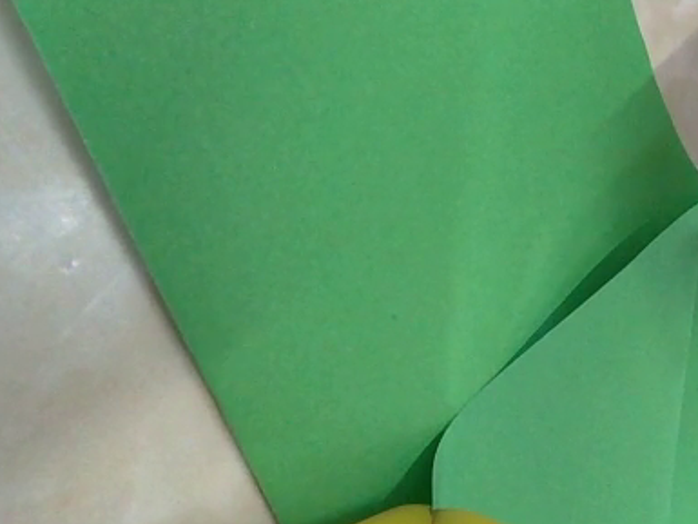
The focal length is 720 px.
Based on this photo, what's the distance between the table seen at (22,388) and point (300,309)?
~1.2 inches
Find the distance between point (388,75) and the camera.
It's 3.7 inches away.
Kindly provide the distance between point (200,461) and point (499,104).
Roughly 2.5 inches.
